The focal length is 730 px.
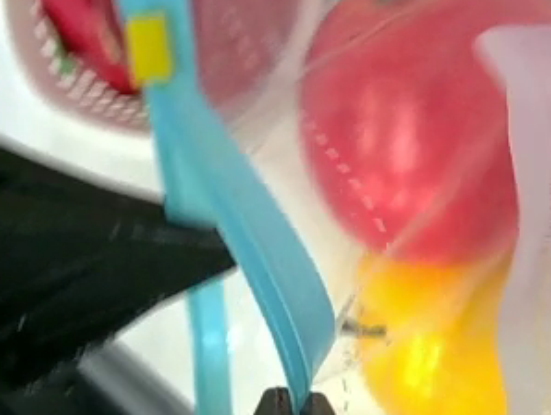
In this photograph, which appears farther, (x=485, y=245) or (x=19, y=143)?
(x=19, y=143)

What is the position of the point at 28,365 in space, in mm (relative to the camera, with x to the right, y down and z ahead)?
(-74, 47, 214)

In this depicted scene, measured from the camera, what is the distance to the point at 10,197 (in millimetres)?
190

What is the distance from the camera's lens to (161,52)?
0.573 feet

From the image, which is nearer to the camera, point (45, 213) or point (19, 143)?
point (45, 213)

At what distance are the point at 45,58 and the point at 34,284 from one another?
0.798 feet

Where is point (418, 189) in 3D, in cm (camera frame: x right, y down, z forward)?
(3.6, -0.4, 18.3)

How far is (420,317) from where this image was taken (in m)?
0.20

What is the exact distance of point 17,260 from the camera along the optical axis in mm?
197

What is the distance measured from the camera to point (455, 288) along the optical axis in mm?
192

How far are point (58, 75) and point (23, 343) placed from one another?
230 millimetres

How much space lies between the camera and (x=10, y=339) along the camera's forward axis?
0.21 m

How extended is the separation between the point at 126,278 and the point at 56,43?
20.4 centimetres

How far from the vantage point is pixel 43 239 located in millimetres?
195

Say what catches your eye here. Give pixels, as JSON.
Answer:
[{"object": "zipper", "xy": [243, 228]}]

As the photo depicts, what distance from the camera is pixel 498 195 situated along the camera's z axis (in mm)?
183
